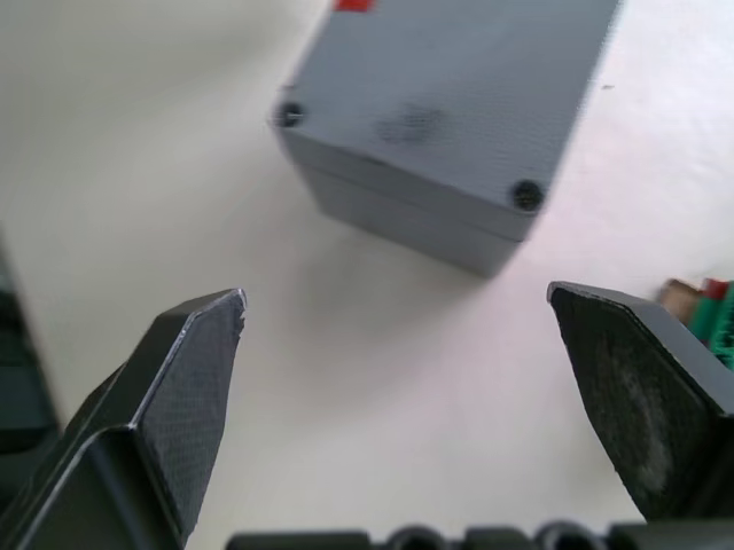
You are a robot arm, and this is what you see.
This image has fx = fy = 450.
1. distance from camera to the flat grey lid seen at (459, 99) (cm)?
About 10.5 cm.
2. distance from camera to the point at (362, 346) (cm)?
About 15.0 cm.
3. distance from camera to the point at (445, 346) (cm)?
About 14.8 cm.
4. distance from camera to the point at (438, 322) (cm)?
About 15.2 cm.
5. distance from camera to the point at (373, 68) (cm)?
About 11.1 cm.
